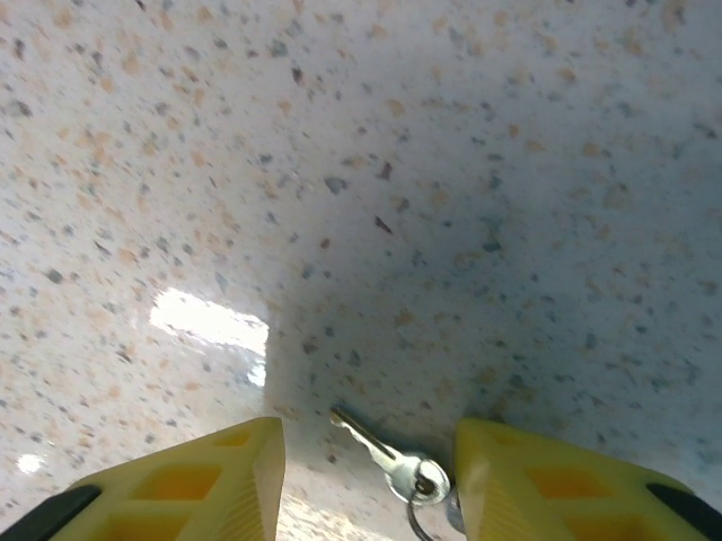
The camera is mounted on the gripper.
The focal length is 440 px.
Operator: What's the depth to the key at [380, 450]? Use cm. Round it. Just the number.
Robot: 10
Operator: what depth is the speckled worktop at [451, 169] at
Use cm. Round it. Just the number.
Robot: 8
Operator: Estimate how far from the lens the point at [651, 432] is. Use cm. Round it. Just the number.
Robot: 9
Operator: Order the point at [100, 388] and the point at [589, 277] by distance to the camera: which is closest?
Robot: point at [589, 277]
